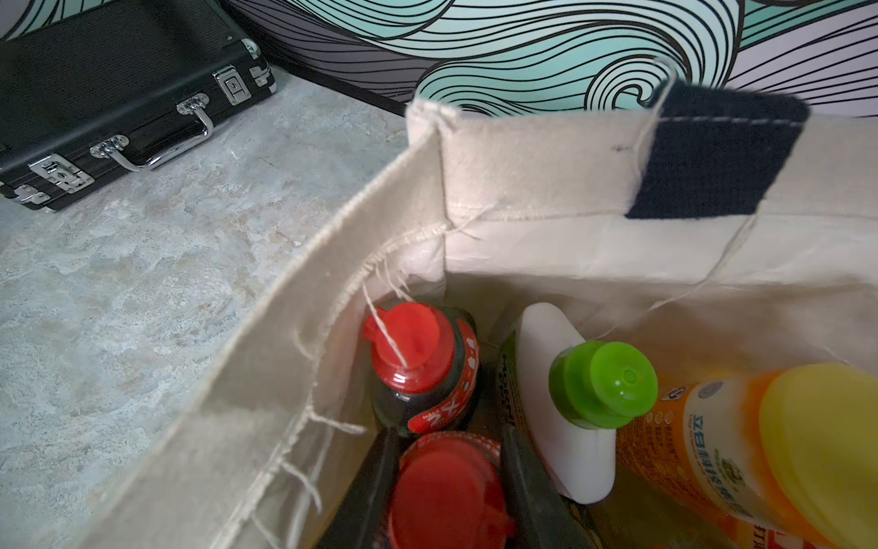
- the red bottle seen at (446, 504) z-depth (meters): 0.067
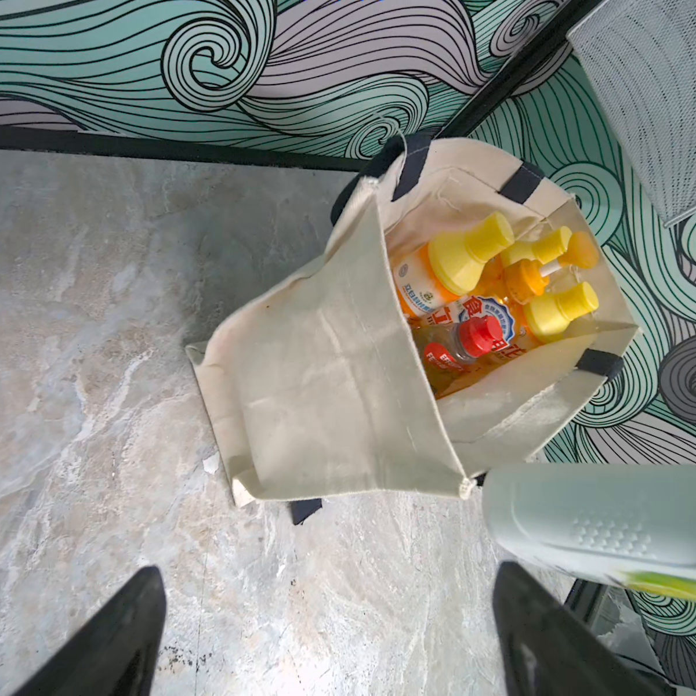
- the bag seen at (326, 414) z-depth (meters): 0.245
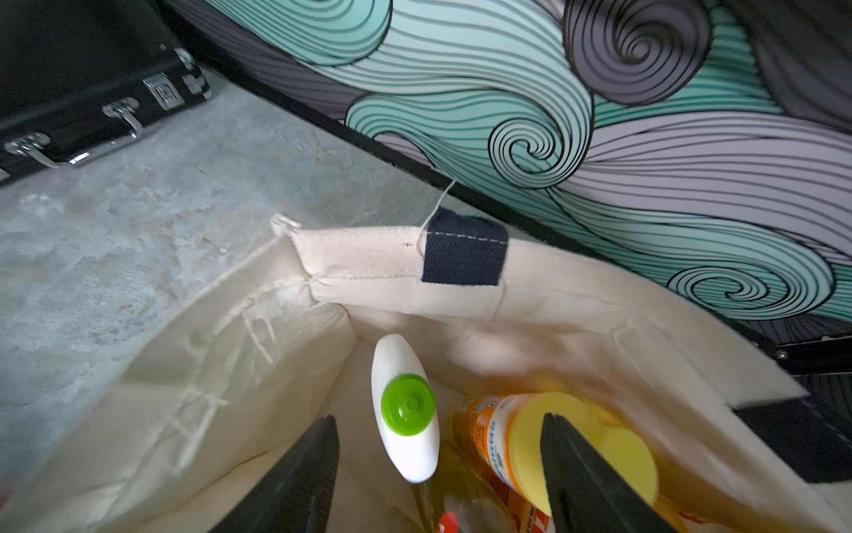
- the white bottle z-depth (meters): 0.163
